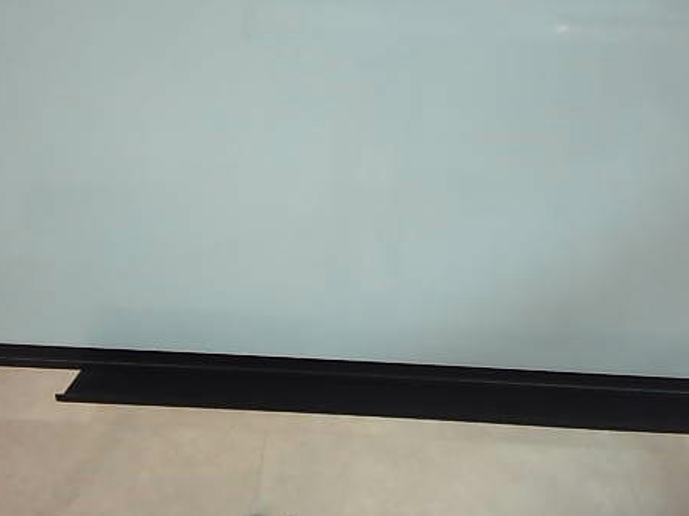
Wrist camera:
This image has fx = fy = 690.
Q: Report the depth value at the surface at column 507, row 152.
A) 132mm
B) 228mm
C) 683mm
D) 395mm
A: D)
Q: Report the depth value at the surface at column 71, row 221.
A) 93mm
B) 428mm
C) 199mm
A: B)
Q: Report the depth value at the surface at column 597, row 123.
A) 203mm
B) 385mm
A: B)
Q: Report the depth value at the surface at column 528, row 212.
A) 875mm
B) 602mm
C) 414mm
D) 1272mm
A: C)
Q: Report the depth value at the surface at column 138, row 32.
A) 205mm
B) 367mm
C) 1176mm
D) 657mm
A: B)
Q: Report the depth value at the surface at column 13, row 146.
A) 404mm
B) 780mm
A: A)
